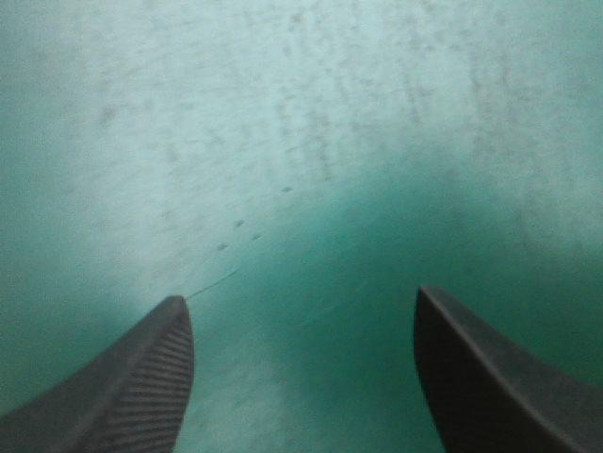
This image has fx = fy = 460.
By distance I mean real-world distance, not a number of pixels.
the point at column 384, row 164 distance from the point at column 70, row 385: 21.1cm
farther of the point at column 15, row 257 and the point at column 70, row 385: the point at column 15, row 257
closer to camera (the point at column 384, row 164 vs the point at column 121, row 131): the point at column 121, row 131
